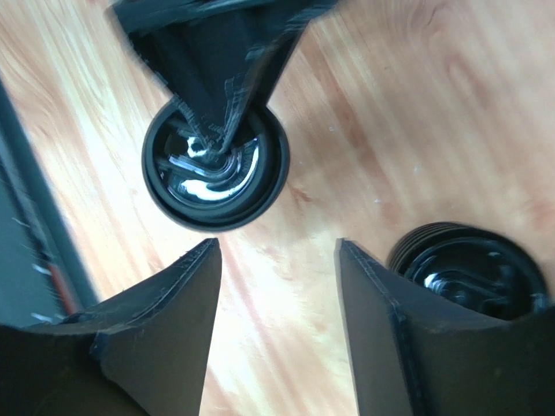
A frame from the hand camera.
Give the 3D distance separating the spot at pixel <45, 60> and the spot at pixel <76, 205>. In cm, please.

Just about 14.1 cm.

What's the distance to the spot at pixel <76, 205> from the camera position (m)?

Its depth is about 0.343 m.

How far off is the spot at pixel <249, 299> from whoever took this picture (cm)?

The camera is 31.6 cm from the spot at pixel <249, 299>.

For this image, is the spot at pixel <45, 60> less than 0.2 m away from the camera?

no

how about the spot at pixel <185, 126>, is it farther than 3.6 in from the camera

yes

